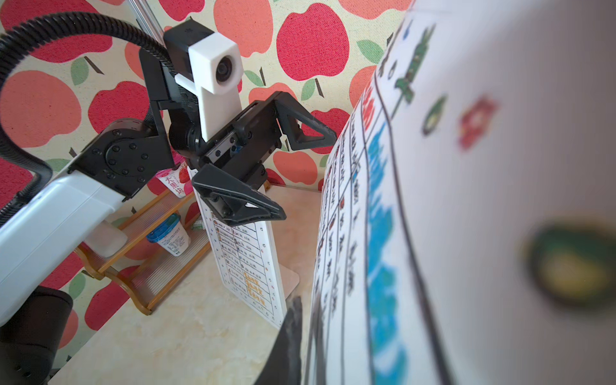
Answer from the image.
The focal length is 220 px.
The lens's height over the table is 454 mm.
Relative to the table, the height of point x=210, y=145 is 387 mm.
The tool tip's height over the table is 360 mm.
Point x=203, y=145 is 389 mm above the table.
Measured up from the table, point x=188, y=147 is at 388 mm.
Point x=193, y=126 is 403 mm above the table.
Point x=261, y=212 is 330 mm above the table.
